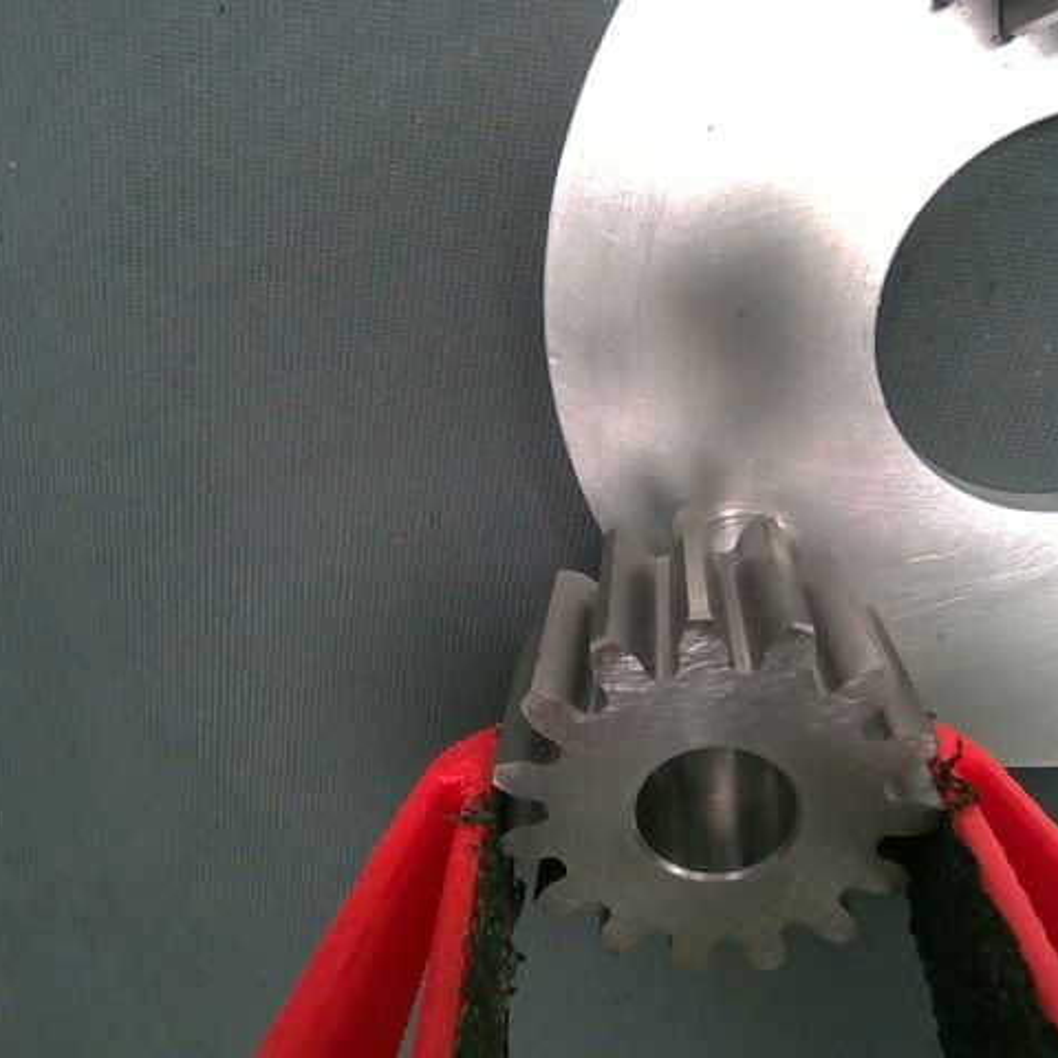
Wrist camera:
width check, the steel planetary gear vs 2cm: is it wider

Yes

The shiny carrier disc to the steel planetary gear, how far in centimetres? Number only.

5.9

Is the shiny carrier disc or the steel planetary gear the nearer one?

steel planetary gear

